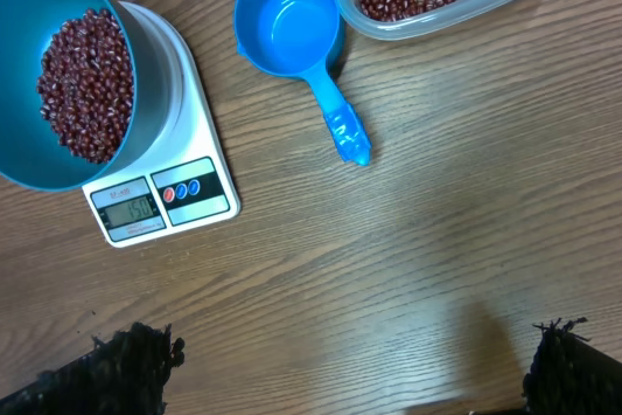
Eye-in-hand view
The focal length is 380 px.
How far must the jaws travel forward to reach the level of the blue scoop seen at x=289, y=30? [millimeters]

The blue scoop seen at x=289, y=30: 301 millimeters.

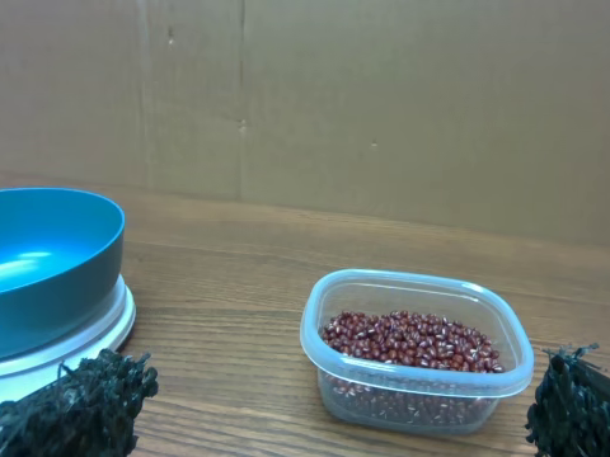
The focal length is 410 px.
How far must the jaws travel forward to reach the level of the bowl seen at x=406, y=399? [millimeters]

The bowl seen at x=406, y=399: 119 millimeters.

